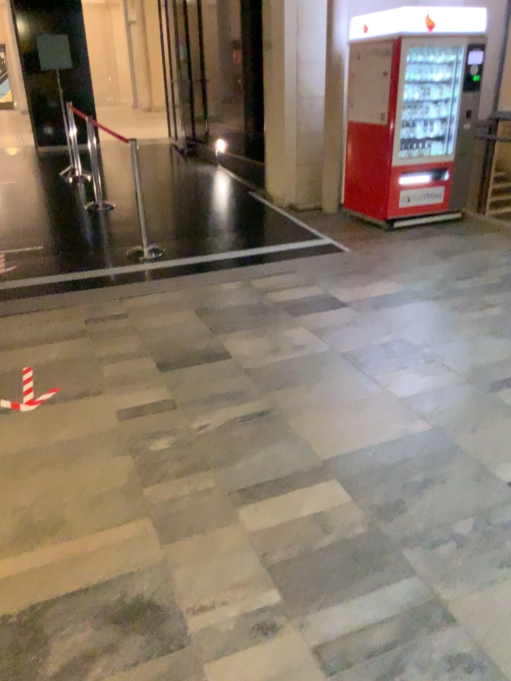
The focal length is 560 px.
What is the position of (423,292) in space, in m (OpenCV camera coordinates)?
(1.30, -0.31, 4.33)

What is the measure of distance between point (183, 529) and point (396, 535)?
30.8 inches

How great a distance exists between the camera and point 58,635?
1.69m

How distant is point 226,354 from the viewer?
3424 mm

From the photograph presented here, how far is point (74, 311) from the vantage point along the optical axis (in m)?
4.11

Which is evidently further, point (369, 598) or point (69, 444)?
point (69, 444)

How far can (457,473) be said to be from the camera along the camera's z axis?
7.65ft

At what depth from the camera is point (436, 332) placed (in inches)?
143

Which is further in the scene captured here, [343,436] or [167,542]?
[343,436]

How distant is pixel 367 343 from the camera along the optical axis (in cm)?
350

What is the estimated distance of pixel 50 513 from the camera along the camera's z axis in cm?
219

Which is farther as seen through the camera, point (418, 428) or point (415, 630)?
point (418, 428)

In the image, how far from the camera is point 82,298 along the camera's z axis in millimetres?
4387

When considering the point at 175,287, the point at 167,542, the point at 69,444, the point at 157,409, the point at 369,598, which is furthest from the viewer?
the point at 175,287

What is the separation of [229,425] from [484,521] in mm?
1193

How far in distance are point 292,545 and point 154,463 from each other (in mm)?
761

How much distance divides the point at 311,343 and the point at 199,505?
61.7 inches

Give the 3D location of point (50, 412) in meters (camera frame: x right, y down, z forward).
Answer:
(-1.04, 0.40, 2.86)

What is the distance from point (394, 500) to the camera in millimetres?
2205

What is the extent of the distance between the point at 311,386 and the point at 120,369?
1.11m

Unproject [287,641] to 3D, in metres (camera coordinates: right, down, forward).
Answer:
(0.10, 0.91, 1.66)

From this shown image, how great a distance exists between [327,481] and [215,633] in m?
0.81

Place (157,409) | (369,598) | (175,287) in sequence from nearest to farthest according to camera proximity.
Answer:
1. (369,598)
2. (157,409)
3. (175,287)
